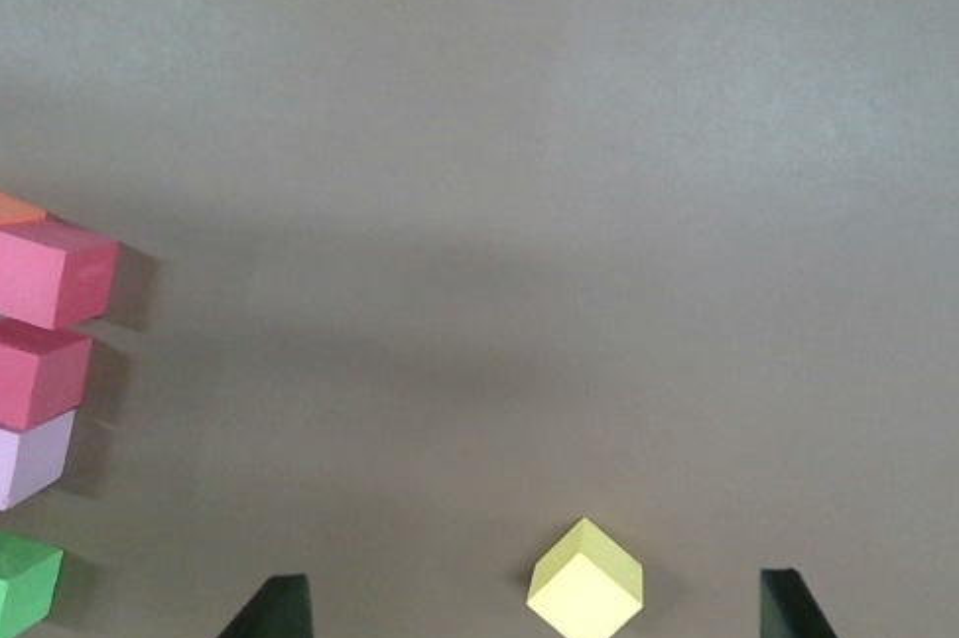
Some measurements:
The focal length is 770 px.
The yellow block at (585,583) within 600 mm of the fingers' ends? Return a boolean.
True
